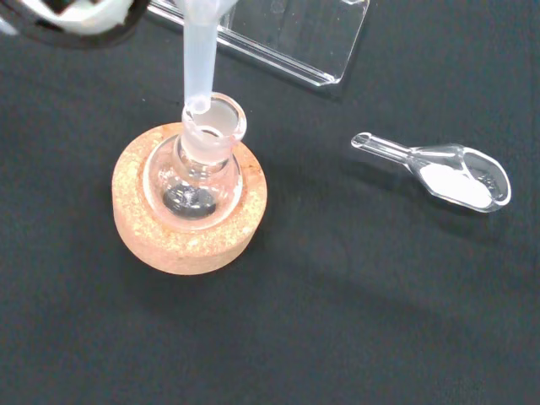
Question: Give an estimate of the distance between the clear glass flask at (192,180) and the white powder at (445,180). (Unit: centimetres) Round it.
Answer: They're about 17 cm apart.

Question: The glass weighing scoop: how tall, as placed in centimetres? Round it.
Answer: It's 3 cm tall.

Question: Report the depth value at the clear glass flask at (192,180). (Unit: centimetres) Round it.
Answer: I'd estimate 24 cm.

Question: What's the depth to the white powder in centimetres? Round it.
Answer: The white powder sits about 33 cm away.

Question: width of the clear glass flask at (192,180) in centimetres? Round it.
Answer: Maybe 4 cm.

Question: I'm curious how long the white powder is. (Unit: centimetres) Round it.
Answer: 5 cm.

